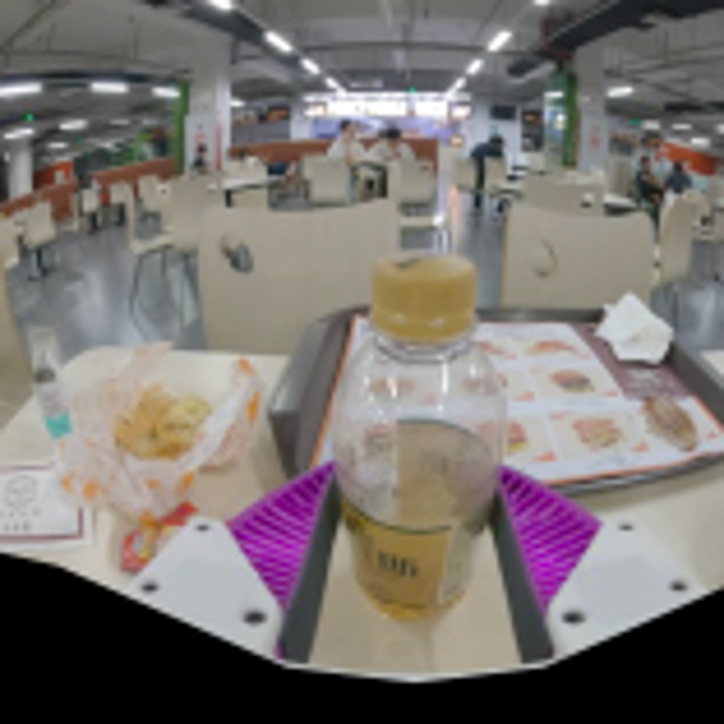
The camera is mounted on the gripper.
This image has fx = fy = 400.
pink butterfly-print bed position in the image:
Pink butterfly-print bed not visible
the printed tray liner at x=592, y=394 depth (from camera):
1 foot
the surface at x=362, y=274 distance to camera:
2 feet
